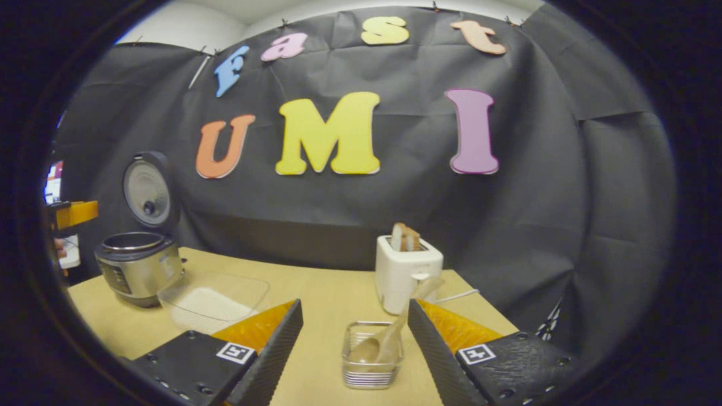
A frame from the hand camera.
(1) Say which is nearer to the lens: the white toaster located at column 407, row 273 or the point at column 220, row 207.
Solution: the white toaster located at column 407, row 273
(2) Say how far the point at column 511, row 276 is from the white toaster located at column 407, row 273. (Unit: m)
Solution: 0.437 metres
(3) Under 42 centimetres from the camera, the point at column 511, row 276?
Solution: no
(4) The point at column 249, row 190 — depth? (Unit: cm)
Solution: 77.7 centimetres
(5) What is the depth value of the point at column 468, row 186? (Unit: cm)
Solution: 60.0 centimetres
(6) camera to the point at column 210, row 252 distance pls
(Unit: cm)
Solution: 84.8 centimetres
